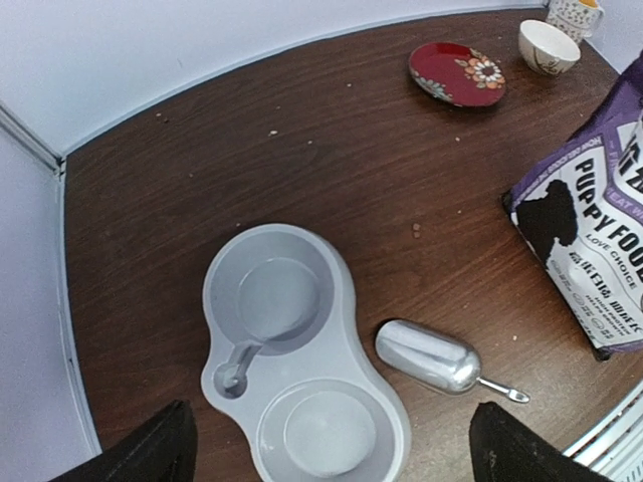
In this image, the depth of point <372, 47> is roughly 19.6 inches.
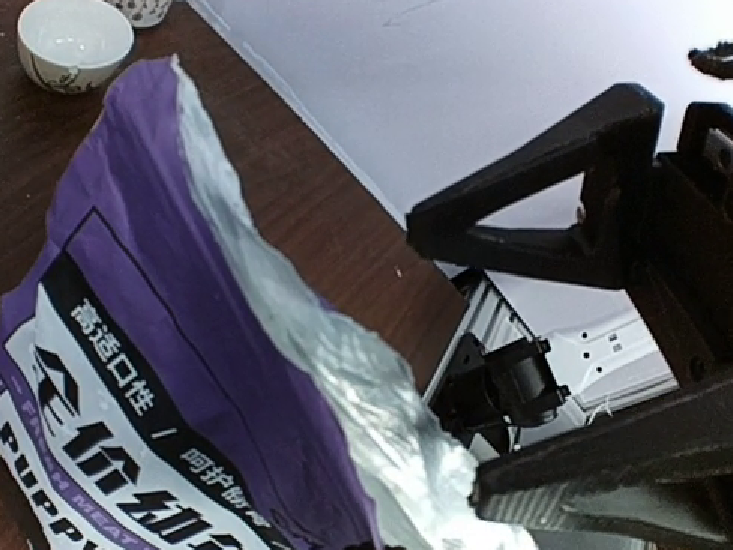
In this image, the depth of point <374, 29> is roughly 23.4 inches.
